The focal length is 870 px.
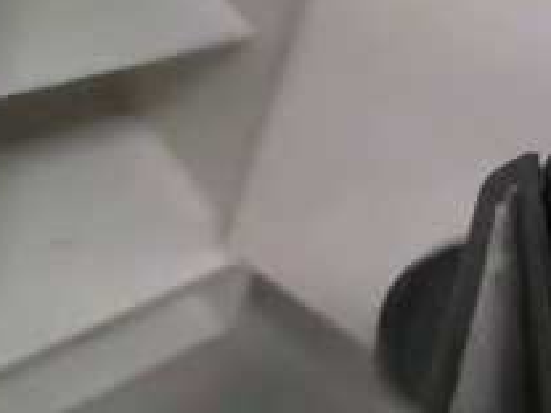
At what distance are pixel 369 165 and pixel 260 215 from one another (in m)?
0.096

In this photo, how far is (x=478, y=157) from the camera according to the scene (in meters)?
0.457

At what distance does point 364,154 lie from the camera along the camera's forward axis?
495 millimetres

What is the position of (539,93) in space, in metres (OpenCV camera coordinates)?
(0.132, -0.057, 0.419)

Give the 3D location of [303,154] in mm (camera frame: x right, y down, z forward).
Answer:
(18, -31, 519)

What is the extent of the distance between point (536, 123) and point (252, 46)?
16.9cm

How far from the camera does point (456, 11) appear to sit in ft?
1.375

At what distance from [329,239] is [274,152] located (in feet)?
0.211

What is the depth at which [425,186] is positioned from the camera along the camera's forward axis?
19.06 inches

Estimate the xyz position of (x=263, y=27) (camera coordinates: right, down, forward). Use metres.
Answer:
(-0.005, -0.099, 0.491)

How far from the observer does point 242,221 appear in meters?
0.577

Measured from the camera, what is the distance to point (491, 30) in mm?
415

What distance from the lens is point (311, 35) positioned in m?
0.472

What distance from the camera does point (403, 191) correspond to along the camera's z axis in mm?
494

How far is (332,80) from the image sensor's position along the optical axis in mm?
479
